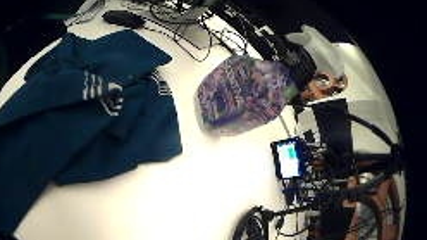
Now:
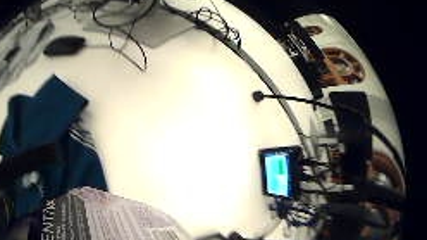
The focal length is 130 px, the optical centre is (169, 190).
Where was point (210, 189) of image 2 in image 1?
[249, 165]
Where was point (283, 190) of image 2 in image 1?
[294, 172]
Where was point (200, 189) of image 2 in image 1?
[243, 163]
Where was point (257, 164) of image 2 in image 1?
[270, 154]
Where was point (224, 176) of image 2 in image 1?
[256, 158]
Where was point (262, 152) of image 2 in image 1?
[274, 144]
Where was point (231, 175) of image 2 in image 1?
[259, 158]
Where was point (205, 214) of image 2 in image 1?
[247, 188]
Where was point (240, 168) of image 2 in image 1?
[263, 154]
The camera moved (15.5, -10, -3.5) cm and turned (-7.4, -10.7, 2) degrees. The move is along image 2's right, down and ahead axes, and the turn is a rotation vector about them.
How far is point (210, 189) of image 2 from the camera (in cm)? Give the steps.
Same point in image 1: (249, 165)
Lens distortion: too large to triangulate
Depth ≈ 26.8 cm
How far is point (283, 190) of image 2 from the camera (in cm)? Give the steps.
Same point in image 1: (294, 172)
Lens distortion: too large to triangulate
Depth ≈ 24.6 cm
